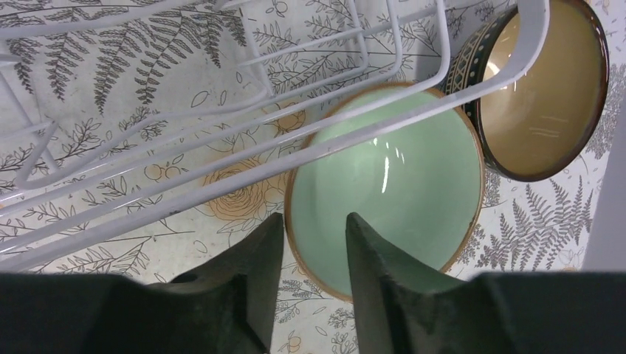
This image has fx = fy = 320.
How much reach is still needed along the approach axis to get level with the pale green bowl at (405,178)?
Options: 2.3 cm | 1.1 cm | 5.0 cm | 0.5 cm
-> 5.0 cm
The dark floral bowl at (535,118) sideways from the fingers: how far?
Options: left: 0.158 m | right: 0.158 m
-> right: 0.158 m
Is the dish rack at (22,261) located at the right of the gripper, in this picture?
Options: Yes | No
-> No
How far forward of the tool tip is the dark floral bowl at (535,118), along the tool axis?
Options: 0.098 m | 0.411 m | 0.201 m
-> 0.098 m
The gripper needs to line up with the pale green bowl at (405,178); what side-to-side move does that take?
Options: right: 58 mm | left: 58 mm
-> right: 58 mm
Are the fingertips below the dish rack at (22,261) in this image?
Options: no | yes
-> no
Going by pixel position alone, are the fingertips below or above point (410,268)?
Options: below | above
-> above
